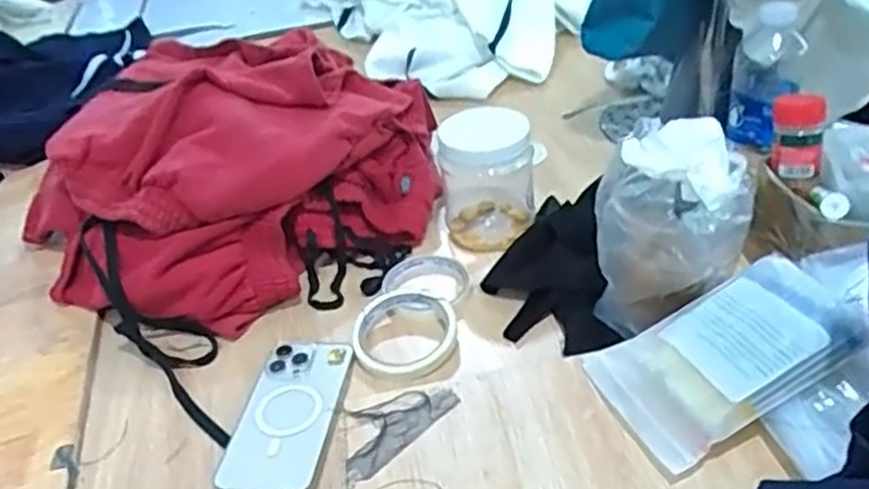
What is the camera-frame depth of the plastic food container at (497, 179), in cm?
76.3
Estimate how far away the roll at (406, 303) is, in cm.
66.1
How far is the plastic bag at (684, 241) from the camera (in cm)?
55.4
